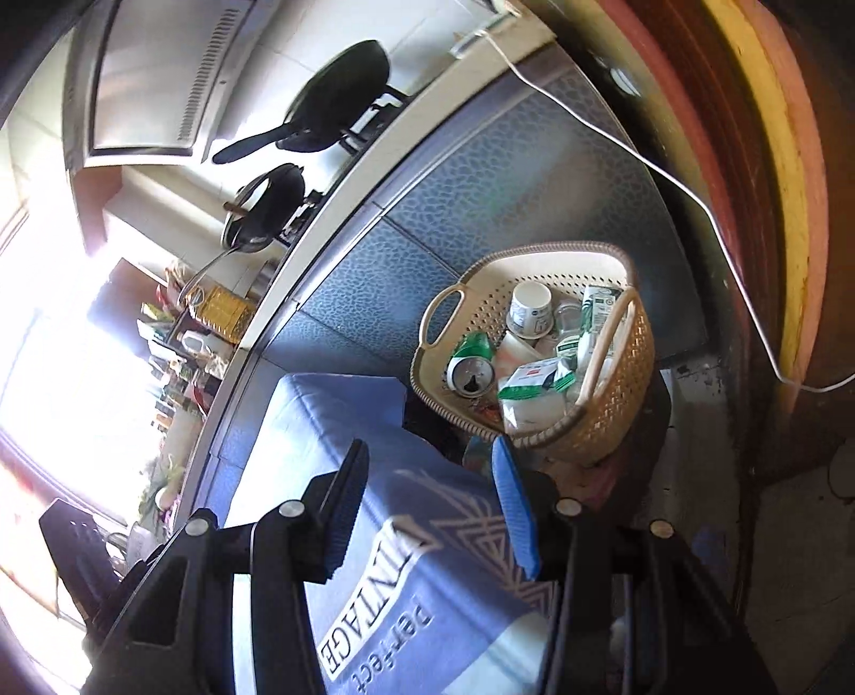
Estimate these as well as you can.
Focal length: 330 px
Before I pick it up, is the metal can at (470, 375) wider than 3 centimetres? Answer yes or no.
yes
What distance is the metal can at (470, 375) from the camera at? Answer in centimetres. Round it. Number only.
40
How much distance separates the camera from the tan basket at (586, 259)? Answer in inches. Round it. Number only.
13
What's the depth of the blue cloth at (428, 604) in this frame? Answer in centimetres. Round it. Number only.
14
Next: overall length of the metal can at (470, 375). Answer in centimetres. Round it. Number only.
9
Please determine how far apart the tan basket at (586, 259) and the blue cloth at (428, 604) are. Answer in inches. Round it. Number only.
14
